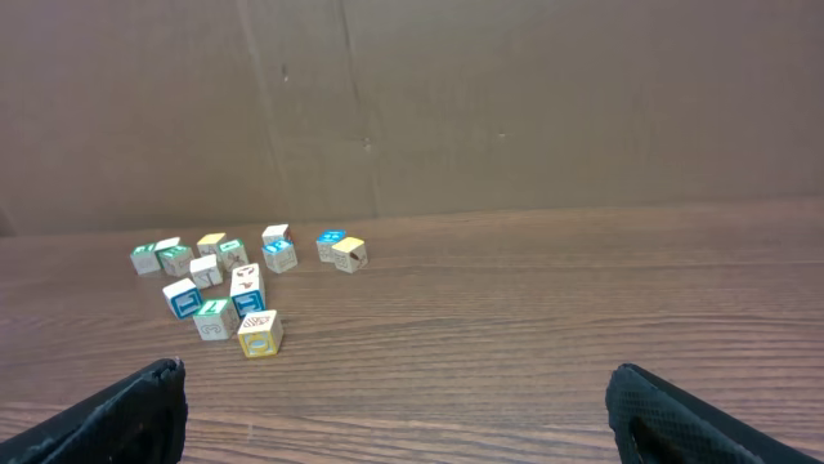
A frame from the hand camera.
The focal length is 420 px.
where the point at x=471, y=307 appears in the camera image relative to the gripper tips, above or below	above
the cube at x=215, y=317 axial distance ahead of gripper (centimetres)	26.4
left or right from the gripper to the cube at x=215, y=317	left
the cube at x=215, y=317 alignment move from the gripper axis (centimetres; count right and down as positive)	(-19.1, 17.7)
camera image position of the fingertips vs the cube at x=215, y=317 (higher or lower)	lower
